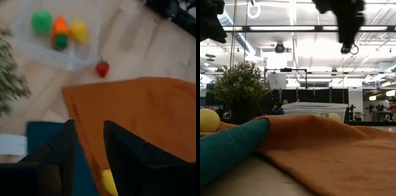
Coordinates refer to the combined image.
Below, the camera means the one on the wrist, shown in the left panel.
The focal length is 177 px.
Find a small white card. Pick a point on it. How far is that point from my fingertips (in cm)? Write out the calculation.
Where the fingertips would meet: at (90, 130), depth ≈ 11.0 cm
Small white card: at (10, 144), depth ≈ 30.7 cm
Ahead = object depth - fingertip depth = 30.7 - 11.0 = 19.7 cm
Right of the fingertips ≈ -12.1 cm
Down from the fingertips ≈ 5.9 cm
Total distance = √(ahead² + right² + down²) = √(19.7² + (-12.1)² + 5.9²) = 23.9 cm
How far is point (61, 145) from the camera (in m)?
0.072
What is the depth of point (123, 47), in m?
0.496
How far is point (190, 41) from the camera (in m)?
0.623
